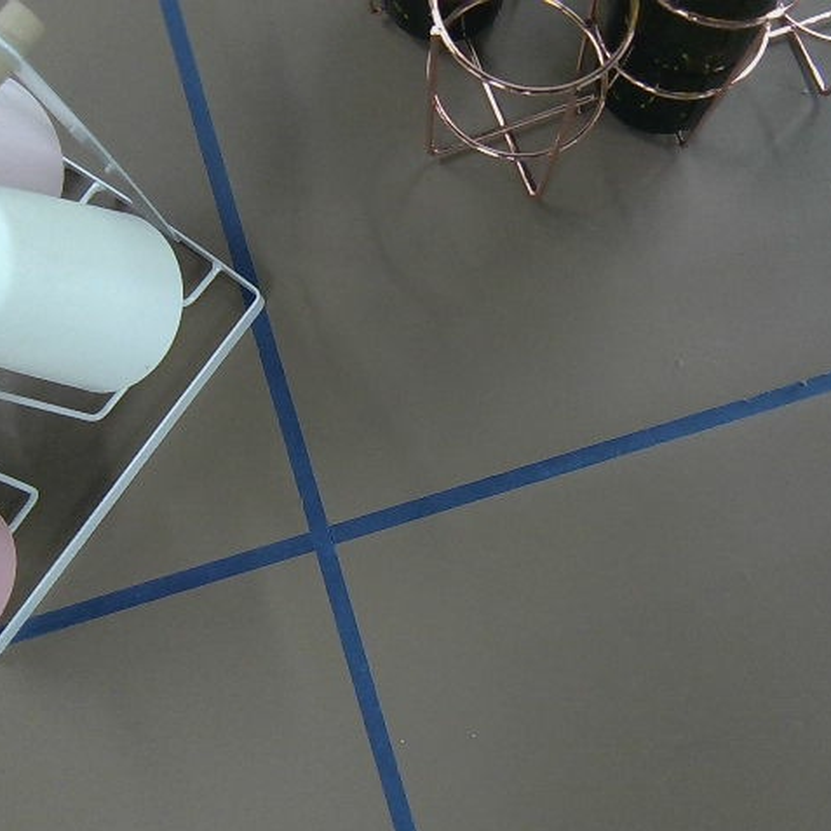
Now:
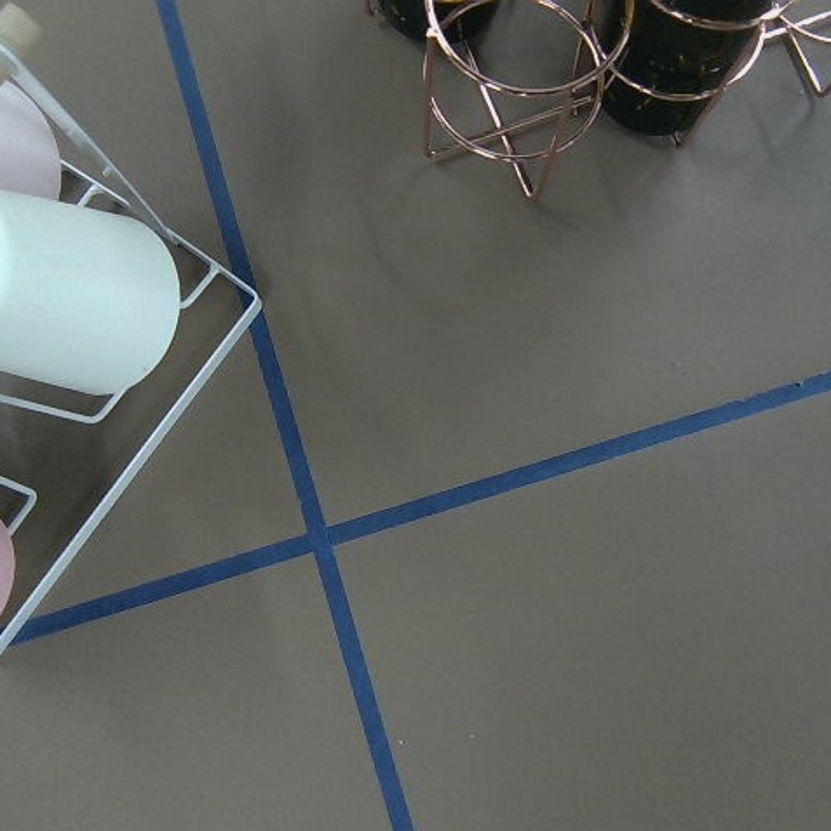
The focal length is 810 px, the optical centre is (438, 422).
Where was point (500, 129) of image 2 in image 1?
[504, 128]
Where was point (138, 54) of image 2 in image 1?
[140, 51]
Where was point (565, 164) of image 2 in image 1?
[568, 163]
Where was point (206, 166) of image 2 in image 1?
[208, 163]
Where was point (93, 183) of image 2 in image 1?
[95, 181]
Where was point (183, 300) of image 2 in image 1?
[186, 298]
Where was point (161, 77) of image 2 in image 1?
[163, 74]
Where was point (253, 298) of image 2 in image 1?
[255, 296]
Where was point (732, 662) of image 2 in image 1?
[734, 662]
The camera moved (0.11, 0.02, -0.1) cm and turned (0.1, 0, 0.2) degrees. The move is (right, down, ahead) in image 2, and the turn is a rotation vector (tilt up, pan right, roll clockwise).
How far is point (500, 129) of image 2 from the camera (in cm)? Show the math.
In image 1: (504, 128)
Lens distortion: small
With the camera's turn undone = (504, 128) rotated by (-0.1, 0, -0.2) degrees = (503, 129)
Shift in x = 503 - 500 = 3 px, too small to triangulate
Depth ≈ 44.9 cm
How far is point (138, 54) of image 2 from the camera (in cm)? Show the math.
In image 1: (140, 51)
Lens distortion: small
With the camera's turn undone = (140, 51) rotated by (-0.1, 0, -0.2) degrees = (139, 54)
Shift in x = 139 - 138 = 1 px, too small to triangulate
Depth ≈ 45.2 cm
